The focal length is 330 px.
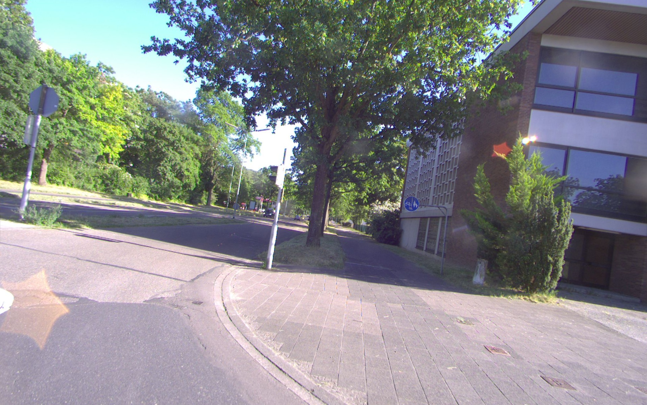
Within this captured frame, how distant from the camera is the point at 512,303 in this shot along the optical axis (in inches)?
355

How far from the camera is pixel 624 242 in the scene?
13.4 metres

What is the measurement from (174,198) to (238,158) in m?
19.9

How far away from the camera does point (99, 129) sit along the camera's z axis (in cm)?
3447

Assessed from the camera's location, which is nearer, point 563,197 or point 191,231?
point 563,197

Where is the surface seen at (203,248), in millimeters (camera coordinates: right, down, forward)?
(-4301, 1273, 11772)

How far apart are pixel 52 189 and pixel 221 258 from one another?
95.9ft

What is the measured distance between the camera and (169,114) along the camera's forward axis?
67613 millimetres

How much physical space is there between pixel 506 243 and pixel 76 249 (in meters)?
11.6

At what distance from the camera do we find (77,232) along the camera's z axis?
10.2m

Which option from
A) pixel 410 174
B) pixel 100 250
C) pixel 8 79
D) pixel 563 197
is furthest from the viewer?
pixel 410 174

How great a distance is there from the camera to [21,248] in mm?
7018

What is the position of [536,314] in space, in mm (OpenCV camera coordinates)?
(5206, 2415, 8160)

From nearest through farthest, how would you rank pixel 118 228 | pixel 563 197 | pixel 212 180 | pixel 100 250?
pixel 100 250
pixel 563 197
pixel 118 228
pixel 212 180

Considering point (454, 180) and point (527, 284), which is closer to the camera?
point (527, 284)

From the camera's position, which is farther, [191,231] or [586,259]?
[191,231]

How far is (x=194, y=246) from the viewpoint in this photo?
38.6ft

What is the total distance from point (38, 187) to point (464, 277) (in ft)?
118

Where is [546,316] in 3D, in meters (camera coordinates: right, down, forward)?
(5.35, 2.43, 8.05)

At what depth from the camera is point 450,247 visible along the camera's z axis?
1809cm

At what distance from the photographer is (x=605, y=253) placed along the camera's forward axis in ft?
46.6

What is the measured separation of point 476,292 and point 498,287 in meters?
1.23

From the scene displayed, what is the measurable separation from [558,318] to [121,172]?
157ft
